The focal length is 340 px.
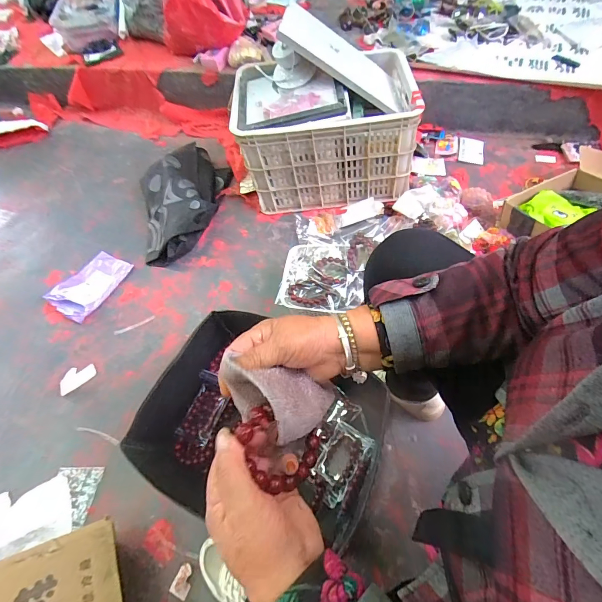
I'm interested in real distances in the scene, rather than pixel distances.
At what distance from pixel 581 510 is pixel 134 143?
1.706 meters

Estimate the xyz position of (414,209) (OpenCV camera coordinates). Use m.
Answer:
(0.343, -0.276, 0.969)

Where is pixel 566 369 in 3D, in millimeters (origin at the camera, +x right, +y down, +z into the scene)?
(180, 46, 217)

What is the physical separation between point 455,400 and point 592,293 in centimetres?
26.5

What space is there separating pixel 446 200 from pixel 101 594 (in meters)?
1.122

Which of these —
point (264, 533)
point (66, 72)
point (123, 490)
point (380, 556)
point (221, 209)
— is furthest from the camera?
point (66, 72)

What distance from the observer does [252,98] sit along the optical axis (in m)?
0.932

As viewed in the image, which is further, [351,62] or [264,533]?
[351,62]

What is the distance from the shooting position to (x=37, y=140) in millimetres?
1603

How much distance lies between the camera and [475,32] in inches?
43.59

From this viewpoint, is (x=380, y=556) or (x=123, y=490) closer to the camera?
(x=380, y=556)

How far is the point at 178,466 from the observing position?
70.7cm

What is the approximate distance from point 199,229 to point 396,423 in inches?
30.73

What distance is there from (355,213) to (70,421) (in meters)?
0.912

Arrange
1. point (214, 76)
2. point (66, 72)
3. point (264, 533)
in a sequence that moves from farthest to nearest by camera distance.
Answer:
1. point (66, 72)
2. point (214, 76)
3. point (264, 533)

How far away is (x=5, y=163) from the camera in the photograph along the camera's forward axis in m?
1.536

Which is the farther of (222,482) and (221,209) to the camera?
(221,209)

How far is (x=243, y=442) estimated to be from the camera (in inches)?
11.25

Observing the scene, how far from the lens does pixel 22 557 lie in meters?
0.591

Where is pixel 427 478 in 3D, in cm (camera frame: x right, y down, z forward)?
(26.8, 36.4, 71.4)

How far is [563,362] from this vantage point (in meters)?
0.221

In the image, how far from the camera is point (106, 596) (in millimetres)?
589

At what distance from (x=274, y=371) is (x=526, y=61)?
55.00 inches
